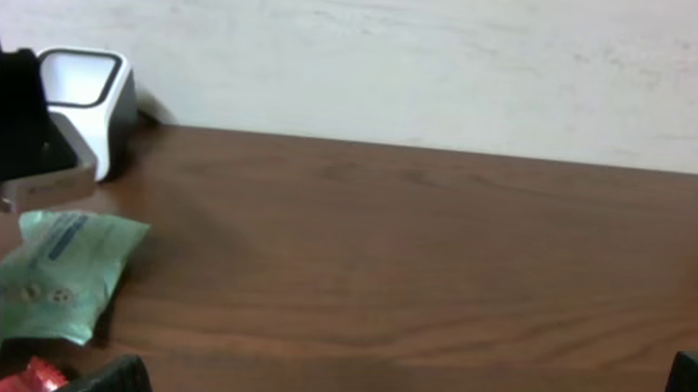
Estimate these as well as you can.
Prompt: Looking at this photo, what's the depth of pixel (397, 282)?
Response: Pixel (397, 282) sits about 15.2 inches away.

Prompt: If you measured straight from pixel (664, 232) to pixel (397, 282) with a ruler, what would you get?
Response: Approximately 11.5 inches.

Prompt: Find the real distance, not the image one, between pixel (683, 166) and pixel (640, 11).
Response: About 8.2 inches, straight-line.

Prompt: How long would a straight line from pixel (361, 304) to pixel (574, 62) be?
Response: Roughly 15.1 inches in a straight line.

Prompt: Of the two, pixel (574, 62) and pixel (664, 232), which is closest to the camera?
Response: Pixel (664, 232) is closest.

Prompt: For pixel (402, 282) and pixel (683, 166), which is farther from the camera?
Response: I think pixel (683, 166).

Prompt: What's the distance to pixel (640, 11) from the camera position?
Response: About 20.6 inches from the camera.

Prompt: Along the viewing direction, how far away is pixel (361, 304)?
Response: Its depth is about 14.2 inches.

